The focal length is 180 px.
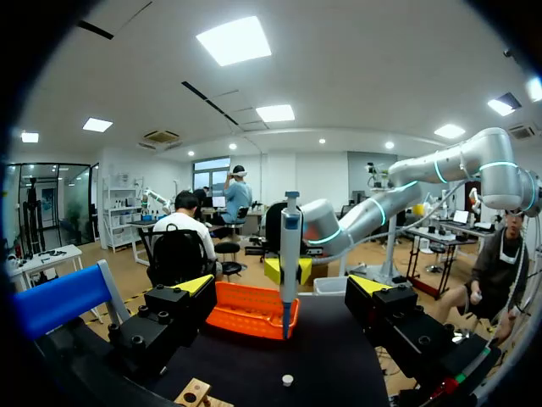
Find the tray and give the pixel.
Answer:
(246,311)

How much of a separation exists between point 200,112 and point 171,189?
139.24 inches

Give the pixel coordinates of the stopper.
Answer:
(289, 381)

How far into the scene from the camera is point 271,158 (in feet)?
16.911

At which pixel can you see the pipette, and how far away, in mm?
[290, 247], 208 mm

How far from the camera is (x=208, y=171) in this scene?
5803 millimetres

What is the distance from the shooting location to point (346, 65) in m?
1.448

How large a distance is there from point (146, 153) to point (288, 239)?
5560mm

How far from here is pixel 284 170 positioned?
510.6 centimetres

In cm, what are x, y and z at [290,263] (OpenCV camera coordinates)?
(1.3, 6.2, 21.0)

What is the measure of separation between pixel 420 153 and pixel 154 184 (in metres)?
8.103

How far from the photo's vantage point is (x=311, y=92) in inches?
85.20

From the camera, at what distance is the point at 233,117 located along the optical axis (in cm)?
293.6

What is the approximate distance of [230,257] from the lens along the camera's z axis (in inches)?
122.81

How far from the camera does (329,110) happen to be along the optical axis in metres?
2.715

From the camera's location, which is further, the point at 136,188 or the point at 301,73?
the point at 136,188

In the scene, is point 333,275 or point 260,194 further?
point 260,194

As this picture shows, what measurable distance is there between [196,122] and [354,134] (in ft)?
10.943

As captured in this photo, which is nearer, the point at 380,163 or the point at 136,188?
the point at 136,188

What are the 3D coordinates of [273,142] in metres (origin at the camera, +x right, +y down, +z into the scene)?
(-0.165, -1.783, 4.410)
